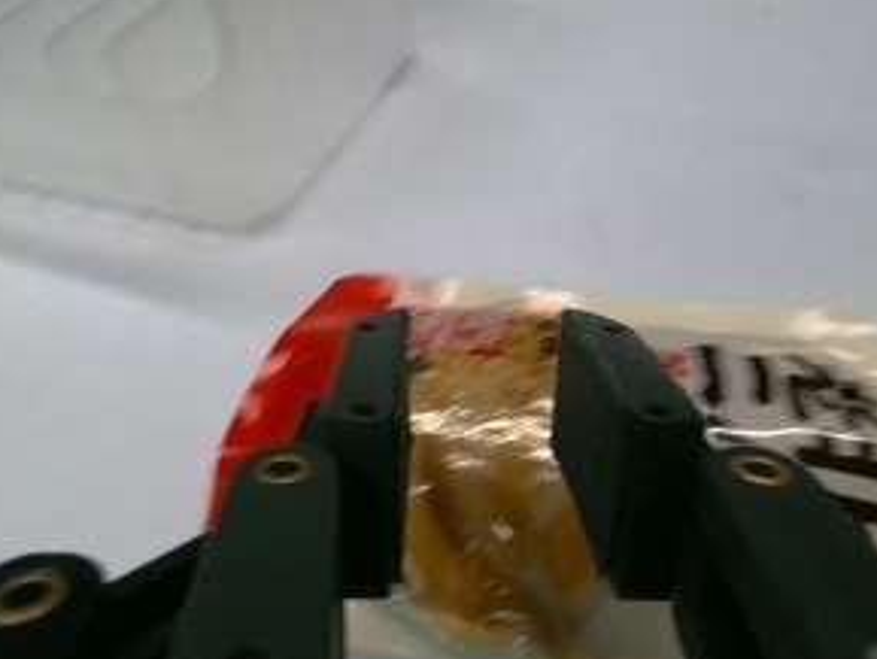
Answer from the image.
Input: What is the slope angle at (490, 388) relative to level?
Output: Approximately 3°
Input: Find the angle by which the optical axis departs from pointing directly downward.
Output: Approximately 41°
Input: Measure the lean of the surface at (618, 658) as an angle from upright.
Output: Approximately 60°
